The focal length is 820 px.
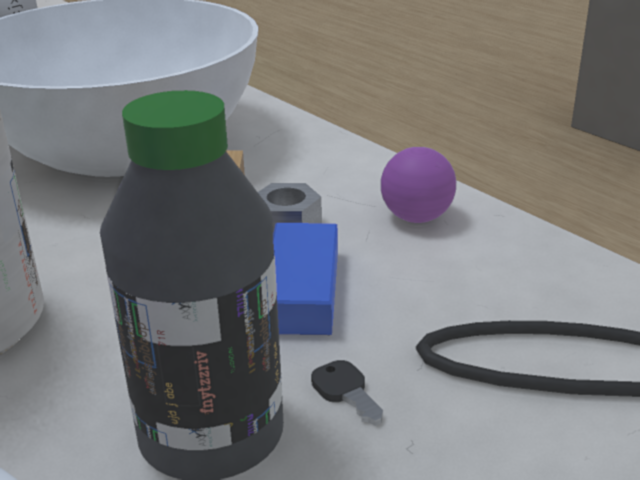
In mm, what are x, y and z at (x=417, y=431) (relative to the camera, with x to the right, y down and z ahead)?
(36, 70, 300)

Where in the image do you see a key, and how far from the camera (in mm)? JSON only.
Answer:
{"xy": [346, 389], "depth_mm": 315}

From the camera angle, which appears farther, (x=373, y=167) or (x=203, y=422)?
(x=373, y=167)

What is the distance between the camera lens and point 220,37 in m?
0.55

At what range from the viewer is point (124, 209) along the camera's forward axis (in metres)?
0.24

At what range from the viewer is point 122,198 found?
0.803 feet

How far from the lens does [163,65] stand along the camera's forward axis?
569 millimetres

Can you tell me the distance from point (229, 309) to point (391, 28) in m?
2.83

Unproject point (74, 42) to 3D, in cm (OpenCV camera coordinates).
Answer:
(-16.8, -13.6, 56.0)

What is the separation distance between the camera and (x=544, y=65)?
8.418ft

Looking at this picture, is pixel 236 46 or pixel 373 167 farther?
pixel 236 46

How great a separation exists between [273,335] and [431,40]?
267.2 centimetres

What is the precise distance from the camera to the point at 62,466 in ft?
0.95

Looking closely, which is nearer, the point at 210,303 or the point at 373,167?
the point at 210,303

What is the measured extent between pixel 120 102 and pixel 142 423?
197mm

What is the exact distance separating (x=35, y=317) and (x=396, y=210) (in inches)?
7.19

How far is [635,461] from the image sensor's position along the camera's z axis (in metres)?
0.28

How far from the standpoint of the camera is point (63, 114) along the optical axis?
0.42m

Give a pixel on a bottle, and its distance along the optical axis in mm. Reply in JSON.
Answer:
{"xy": [193, 292], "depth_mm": 242}
